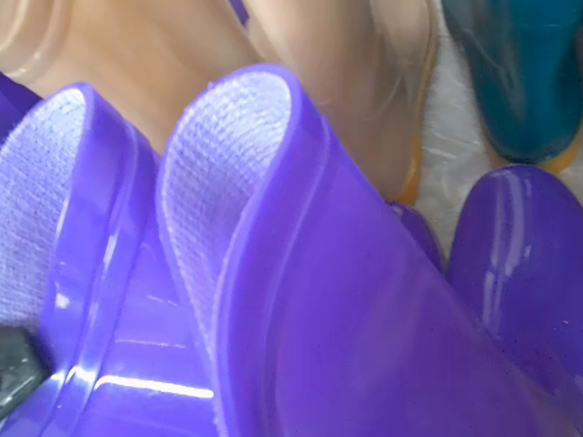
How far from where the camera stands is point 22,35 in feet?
0.797

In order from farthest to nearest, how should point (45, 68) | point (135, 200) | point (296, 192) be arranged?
point (45, 68) → point (135, 200) → point (296, 192)

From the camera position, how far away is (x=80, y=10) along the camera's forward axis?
260mm

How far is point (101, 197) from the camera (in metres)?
0.138

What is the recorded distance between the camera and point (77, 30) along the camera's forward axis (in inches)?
10.17

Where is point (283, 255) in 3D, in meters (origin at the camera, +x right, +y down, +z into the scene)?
(-0.002, 0.006, 0.085)

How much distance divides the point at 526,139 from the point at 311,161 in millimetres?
264

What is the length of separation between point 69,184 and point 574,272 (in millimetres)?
254

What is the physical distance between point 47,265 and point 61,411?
4.2 centimetres

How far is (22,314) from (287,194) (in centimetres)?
10.0

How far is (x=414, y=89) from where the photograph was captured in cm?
39.6

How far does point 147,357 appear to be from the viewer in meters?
0.145

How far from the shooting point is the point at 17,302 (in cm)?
14.1

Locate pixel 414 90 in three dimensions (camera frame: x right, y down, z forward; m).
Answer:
(0.095, -0.091, 0.396)

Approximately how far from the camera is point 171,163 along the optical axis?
0.369 ft

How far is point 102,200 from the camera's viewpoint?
0.138 m

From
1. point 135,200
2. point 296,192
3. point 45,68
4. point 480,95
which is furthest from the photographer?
point 480,95

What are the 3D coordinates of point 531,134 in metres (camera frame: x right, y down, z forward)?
(0.146, -0.046, 0.308)

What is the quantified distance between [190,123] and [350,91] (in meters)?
0.187

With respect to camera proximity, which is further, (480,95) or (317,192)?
(480,95)

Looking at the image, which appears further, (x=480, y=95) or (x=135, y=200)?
(x=480, y=95)

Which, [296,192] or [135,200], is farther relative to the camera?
[135,200]
